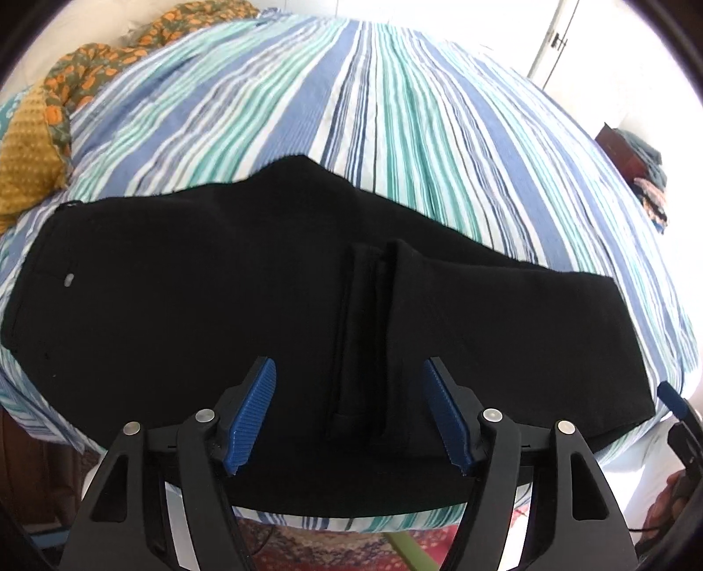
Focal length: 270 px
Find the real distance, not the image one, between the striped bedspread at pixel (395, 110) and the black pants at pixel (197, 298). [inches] The distance is about 14.7 inches.
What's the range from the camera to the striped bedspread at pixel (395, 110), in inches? The depth is 13.4 inches.
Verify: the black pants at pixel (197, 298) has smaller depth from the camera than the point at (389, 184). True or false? true
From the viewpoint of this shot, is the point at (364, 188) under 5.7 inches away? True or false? false
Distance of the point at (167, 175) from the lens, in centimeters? 22.9 centimeters or so.
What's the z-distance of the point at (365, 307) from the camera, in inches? Estimated at 6.5 inches.
